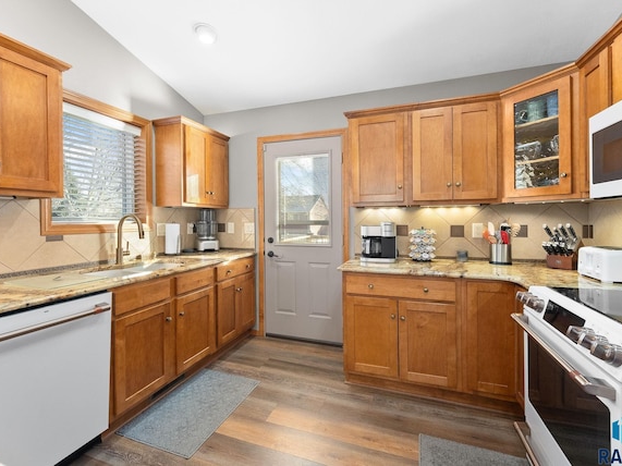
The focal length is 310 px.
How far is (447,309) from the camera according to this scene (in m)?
2.27

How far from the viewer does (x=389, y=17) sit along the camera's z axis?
2.27m

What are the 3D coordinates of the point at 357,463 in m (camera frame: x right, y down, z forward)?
(0.25, 1.24, 1.71)

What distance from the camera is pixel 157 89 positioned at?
3.04 metres

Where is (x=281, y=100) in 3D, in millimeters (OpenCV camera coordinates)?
(-323, -1430, 3388)

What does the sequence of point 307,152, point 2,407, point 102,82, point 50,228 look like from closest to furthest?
point 2,407 < point 50,228 < point 102,82 < point 307,152

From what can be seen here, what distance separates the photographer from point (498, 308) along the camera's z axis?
216 cm

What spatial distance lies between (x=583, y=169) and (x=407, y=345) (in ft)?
5.27

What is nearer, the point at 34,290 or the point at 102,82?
the point at 34,290

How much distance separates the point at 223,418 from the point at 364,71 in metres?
2.99

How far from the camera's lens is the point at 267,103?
11.4 feet

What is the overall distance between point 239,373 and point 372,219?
1861 mm

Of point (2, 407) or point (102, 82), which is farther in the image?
point (102, 82)

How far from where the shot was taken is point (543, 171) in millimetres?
2256

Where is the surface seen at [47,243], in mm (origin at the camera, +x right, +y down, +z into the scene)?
(-1815, 71, 2089)

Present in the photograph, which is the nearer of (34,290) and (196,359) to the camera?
(34,290)

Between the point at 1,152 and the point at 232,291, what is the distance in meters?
2.01

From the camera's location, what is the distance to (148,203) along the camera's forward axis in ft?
9.51

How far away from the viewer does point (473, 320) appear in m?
2.21

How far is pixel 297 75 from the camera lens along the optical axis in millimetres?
2980

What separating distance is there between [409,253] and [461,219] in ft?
1.75

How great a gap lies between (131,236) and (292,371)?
185 cm

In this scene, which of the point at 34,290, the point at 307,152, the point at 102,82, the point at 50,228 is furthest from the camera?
the point at 307,152
